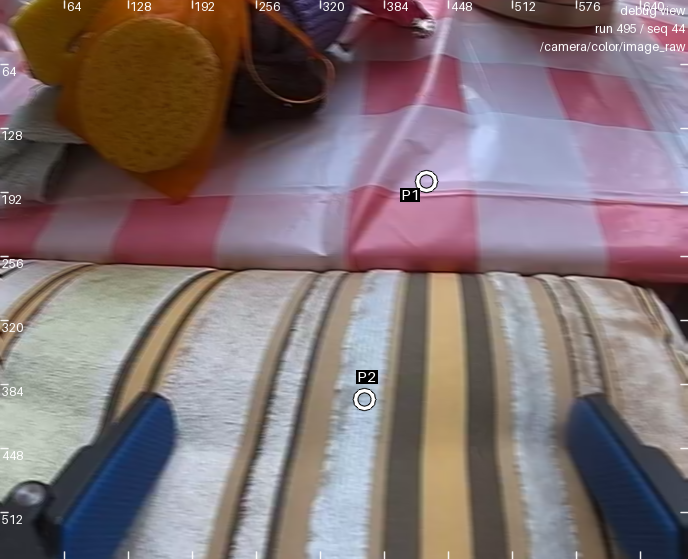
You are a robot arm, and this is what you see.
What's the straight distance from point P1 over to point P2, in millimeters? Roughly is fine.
119

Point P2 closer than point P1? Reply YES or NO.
YES

